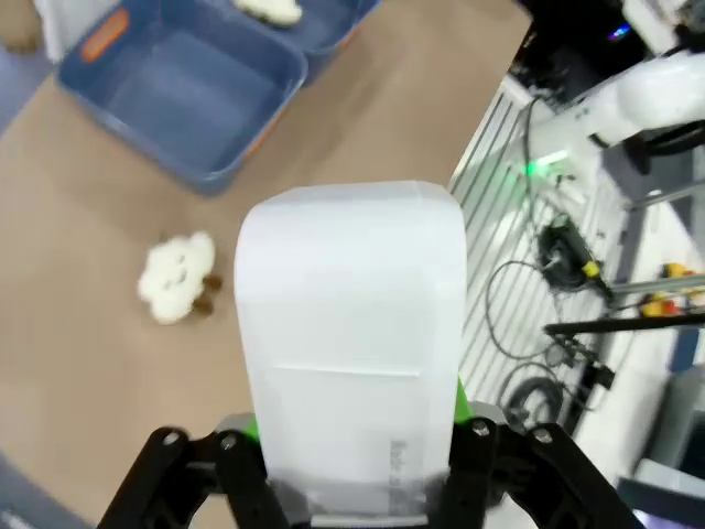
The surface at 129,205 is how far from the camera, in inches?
17
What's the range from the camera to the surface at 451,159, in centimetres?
58
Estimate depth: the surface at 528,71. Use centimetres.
181
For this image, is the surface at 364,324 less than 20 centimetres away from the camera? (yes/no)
yes
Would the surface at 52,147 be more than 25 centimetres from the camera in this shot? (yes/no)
yes
